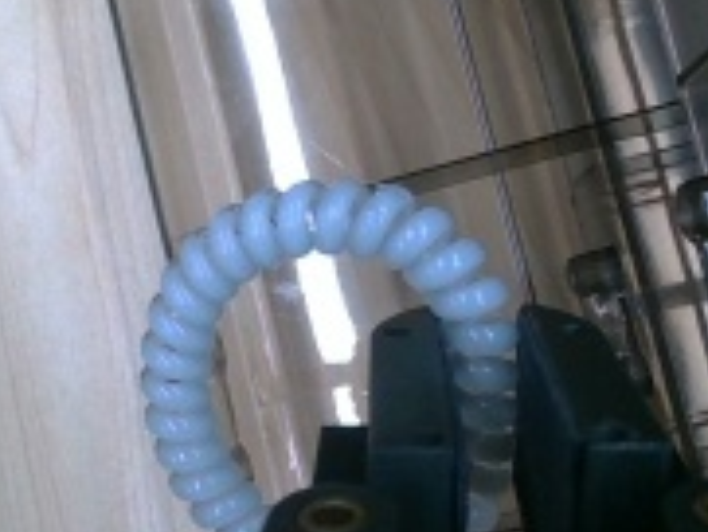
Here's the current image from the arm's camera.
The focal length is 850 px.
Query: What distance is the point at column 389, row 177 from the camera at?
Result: 21.5 centimeters.
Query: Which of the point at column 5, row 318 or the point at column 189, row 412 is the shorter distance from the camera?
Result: Should be the point at column 189, row 412.
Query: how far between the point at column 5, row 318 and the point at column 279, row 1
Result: Approximately 10.5 centimeters.
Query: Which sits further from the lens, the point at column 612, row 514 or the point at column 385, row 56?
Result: The point at column 385, row 56 is more distant.
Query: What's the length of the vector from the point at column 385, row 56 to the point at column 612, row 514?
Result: Best guess: 16.4 centimeters.
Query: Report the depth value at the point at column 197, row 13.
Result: The point at column 197, row 13 sits about 22.2 centimeters away.
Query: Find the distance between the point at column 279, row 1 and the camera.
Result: Roughly 22.2 centimeters.
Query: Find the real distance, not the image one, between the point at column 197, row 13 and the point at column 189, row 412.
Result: Just about 13.8 centimeters.
